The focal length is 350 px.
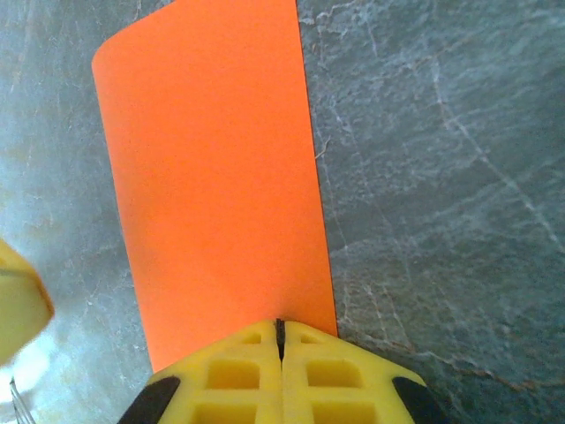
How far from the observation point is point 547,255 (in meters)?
0.052

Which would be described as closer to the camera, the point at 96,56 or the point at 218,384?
the point at 218,384

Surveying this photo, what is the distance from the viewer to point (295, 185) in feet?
0.273

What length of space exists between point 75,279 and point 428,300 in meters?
0.228

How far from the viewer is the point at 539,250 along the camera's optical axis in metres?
0.053

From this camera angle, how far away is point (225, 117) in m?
0.096

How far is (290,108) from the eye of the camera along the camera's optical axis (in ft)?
0.263

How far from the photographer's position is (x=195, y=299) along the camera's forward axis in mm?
123

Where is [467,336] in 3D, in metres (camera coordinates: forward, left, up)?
(0.062, -0.033, -0.023)

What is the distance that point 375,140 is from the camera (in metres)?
0.067

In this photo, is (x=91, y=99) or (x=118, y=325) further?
(x=118, y=325)

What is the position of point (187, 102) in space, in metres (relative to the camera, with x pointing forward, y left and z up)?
(0.106, 0.030, 0.033)

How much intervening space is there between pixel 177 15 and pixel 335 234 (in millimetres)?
81

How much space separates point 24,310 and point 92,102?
0.351 feet

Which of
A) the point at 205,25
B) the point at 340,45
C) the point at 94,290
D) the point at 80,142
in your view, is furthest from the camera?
the point at 94,290

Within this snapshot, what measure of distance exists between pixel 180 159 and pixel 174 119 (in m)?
0.013

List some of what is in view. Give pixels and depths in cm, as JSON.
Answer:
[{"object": "paper", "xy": [216, 177], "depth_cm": 10.3}]

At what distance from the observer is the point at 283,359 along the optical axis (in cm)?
7.1
